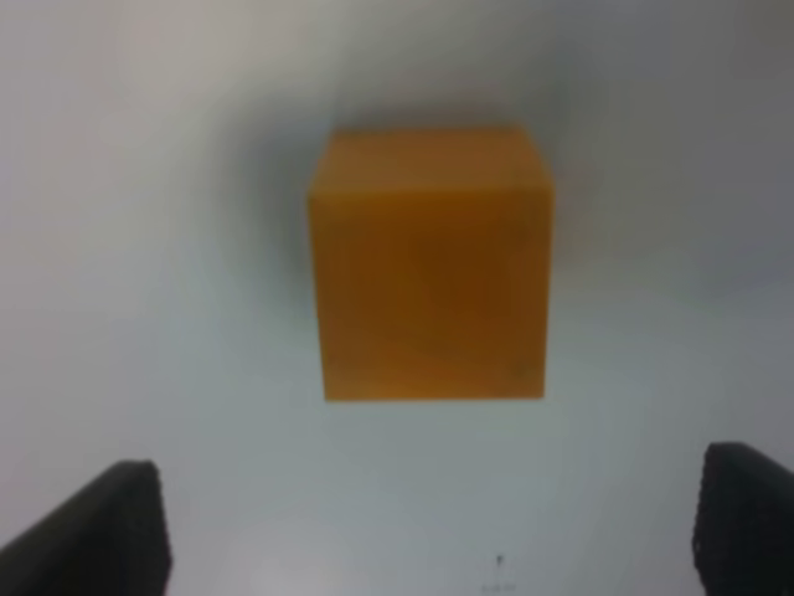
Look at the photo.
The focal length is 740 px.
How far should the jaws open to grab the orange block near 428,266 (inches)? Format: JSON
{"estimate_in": 1.5}
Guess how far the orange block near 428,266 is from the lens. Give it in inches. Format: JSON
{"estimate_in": 4.7}
